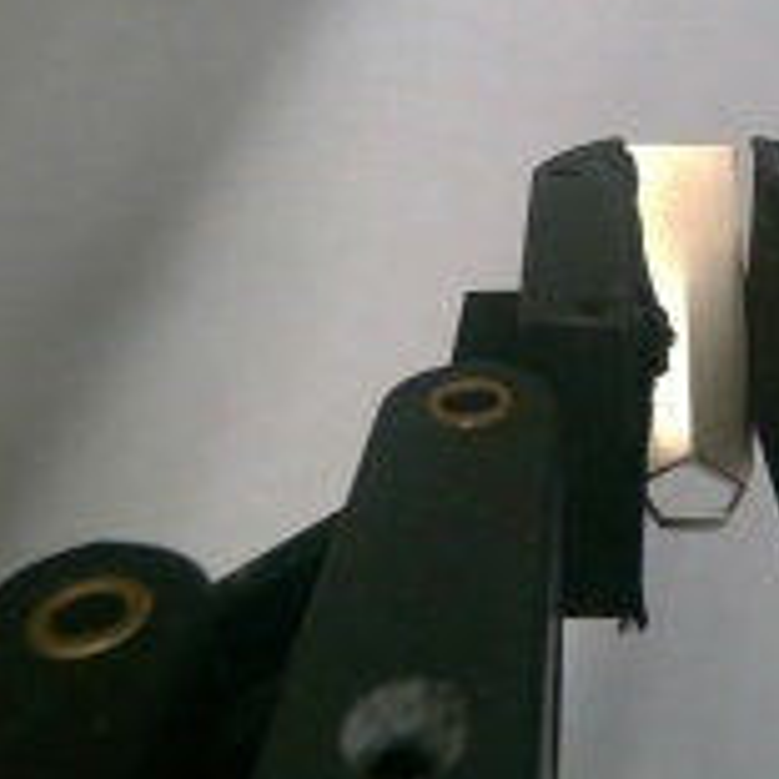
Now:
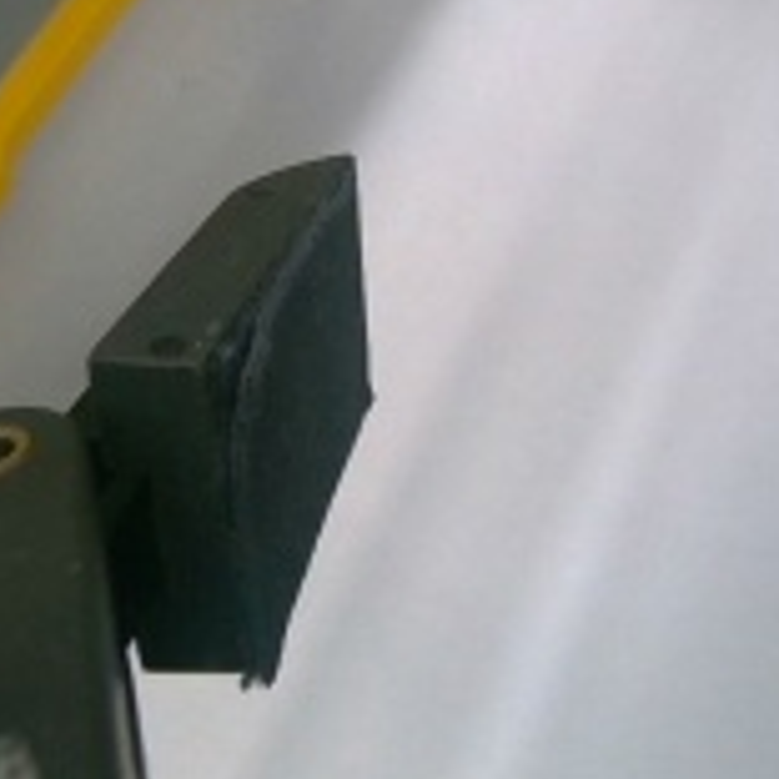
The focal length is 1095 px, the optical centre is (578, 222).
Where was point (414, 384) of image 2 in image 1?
hidden
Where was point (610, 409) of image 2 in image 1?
hidden
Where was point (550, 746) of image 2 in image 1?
out of view
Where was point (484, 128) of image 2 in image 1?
[498, 23]
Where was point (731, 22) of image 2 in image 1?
out of view
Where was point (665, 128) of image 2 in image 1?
[764, 15]
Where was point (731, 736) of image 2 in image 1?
out of view
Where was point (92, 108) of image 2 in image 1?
out of view
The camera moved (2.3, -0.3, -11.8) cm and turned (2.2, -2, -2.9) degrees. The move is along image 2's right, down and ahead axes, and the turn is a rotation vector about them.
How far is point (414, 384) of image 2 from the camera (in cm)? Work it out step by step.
Same point in image 1: hidden, so can't triangulate
Estimated depth: about 30.8 cm
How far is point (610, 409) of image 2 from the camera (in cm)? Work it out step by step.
Same point in image 1: hidden, so can't triangulate
Estimated depth: about 31.6 cm
